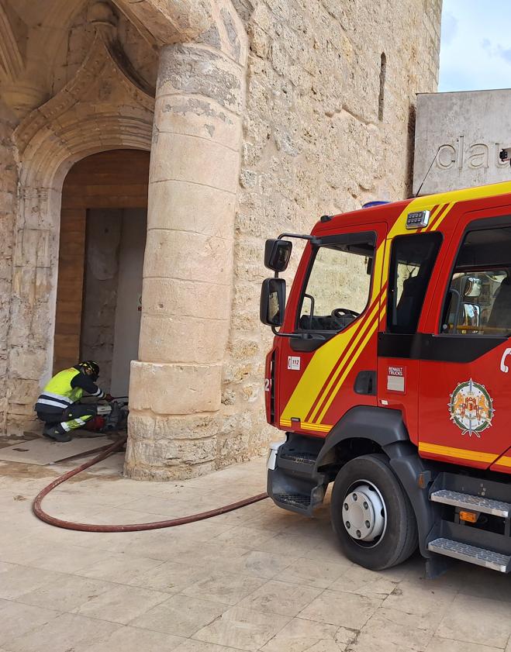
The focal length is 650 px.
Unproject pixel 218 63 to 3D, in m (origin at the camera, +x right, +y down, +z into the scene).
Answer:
(-0.37, -2.65, 6.57)

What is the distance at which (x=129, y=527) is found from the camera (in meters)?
4.81

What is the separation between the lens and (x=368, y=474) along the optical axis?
4055 mm

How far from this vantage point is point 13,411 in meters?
8.48

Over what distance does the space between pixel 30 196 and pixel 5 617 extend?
618 centimetres

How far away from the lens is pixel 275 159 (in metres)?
7.80

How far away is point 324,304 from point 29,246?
504 cm

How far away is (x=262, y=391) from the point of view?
304 inches

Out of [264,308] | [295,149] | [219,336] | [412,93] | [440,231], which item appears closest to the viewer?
[440,231]

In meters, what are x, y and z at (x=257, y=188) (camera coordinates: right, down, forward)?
(0.02, -1.56, 7.39)

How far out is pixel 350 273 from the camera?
452 cm

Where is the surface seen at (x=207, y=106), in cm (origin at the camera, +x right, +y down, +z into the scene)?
(-47, -217, 644)

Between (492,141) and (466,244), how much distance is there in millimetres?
9794

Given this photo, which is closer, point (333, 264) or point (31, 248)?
point (333, 264)

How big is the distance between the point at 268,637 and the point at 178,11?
17.7ft

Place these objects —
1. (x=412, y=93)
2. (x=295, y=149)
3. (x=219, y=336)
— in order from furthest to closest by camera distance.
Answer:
1. (x=412, y=93)
2. (x=295, y=149)
3. (x=219, y=336)

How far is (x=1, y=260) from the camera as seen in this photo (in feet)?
27.5

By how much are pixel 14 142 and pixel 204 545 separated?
19.8 feet

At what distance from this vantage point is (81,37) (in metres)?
8.30

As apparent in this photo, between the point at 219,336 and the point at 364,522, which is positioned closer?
the point at 364,522

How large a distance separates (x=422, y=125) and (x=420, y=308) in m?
10.1

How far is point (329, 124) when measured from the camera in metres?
9.30
